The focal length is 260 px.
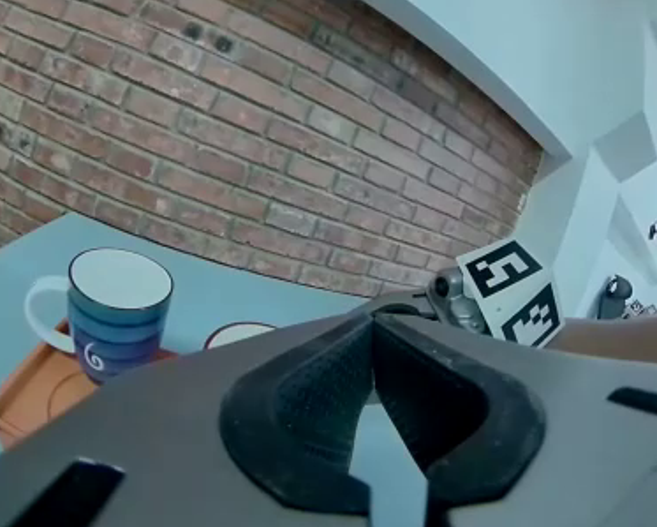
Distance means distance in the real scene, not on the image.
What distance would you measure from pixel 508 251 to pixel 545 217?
2.619 feet

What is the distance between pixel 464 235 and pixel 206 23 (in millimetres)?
872

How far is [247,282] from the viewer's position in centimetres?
58.0

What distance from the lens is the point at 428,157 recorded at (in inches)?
24.41

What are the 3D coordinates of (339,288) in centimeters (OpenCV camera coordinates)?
(2.7, 6.4, 70.3)

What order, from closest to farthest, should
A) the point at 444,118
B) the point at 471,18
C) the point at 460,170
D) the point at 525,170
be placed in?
the point at 471,18 < the point at 444,118 < the point at 460,170 < the point at 525,170

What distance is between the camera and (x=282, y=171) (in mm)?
544

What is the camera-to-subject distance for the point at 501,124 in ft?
2.09

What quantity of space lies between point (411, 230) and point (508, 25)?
0.60m

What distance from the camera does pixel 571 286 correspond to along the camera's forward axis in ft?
2.56

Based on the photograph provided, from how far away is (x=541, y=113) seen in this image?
1.674ft

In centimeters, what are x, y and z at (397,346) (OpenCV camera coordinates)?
(2.5, 3.2, 10.0)

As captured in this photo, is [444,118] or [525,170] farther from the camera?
[525,170]

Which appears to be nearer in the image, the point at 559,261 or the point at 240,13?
the point at 240,13

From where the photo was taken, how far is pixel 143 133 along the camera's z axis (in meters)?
0.44

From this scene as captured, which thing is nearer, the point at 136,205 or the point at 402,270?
the point at 136,205

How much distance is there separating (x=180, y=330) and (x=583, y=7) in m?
1.47

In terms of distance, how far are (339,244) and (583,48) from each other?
1.07 m

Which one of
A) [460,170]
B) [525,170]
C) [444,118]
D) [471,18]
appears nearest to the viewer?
[471,18]

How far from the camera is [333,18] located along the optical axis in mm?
416

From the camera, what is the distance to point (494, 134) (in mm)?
646

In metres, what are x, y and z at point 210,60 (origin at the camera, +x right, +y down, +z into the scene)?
(-0.250, -0.378, 0.408)

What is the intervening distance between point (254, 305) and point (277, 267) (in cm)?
13.4
